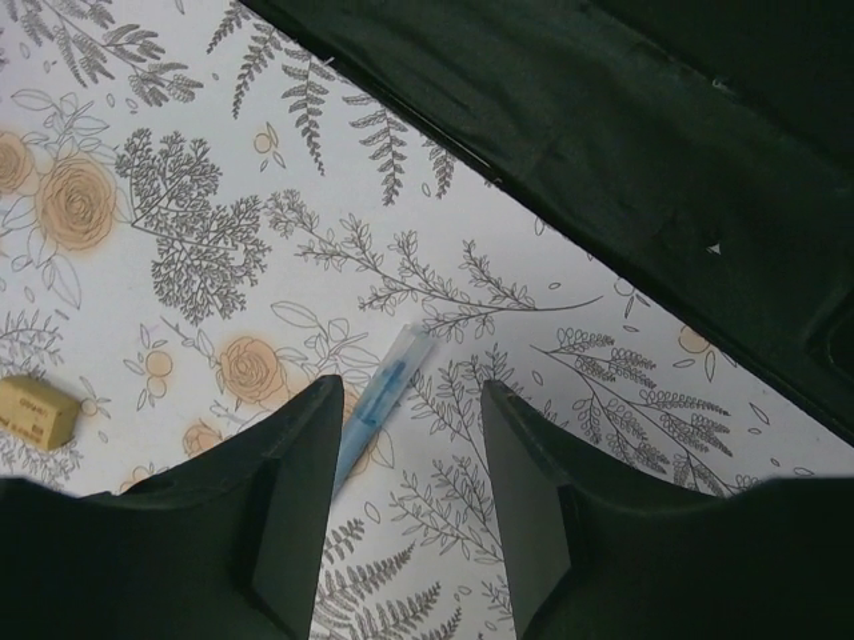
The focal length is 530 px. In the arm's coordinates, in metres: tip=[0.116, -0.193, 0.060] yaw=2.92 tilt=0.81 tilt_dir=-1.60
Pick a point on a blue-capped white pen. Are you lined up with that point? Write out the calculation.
Blue-capped white pen: at (414, 343)
Spot straight below the gripper: (438, 361)
Offset right in the image ≈ -0.008 m
Offset up in the image ≈ 0.007 m
Image right, in the arm's axes = (cos(yaw), sin(yaw)) = (cos(2.92), sin(2.92)) = (-0.976, 0.220)
Image up, in the arm's axes = (-sin(yaw), cos(yaw)) = (-0.220, -0.976)
Move = offset right × image right + offset up × image up = -0.008 × (-0.976, 0.220) + 0.007 × (-0.220, -0.976) = (0.006, -0.009) m
Goal = tip + move = (0.116, -0.193) + (0.006, -0.009) = (0.122, -0.202) m
Length of the move = √(0.006² + (-0.009)²) = 0.011 m
Lined up (within 0.02 m)? 0.011 < 0.02, so yes
